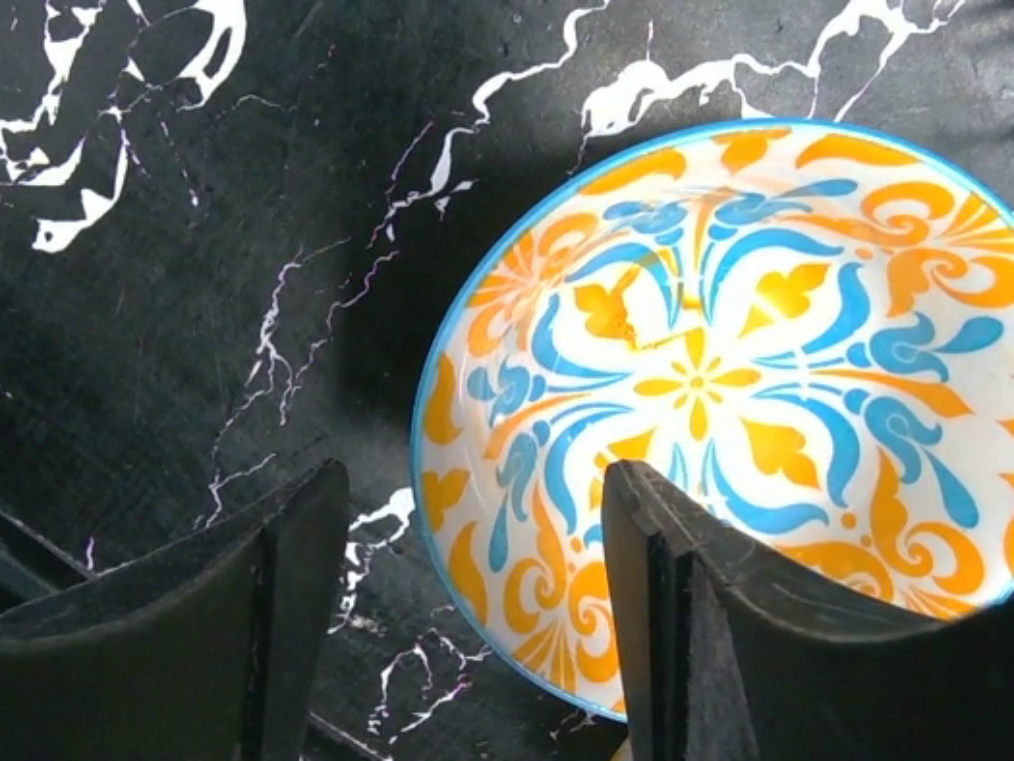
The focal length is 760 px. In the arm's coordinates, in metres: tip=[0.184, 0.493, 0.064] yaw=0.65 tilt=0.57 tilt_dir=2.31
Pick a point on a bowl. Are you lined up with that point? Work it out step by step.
Bowl: at (788, 313)
Going straight down, the gripper lands at: (475, 473)
Offset right in the picture ≈ 0.068 m
Offset up in the picture ≈ 0.026 m
Picture right, in the arm's axes = (cos(yaw), sin(yaw)) = (cos(0.65), sin(0.65)) = (0.796, 0.605)
Picture up, in the arm's axes = (-sin(yaw), cos(yaw)) = (-0.605, 0.796)
Move = offset right * picture right + offset up * picture up = 0.068 * (0.796, 0.605) + 0.026 * (-0.605, 0.796) = (0.038, 0.062) m
Goal = tip + move = (0.184, 0.493) + (0.038, 0.062) = (0.222, 0.555) m
Distance to move = sqrt(0.038^2 + 0.062^2) = 0.073 m
Lined up (within 0.02 m)? 0.073 >= 0.02, so no
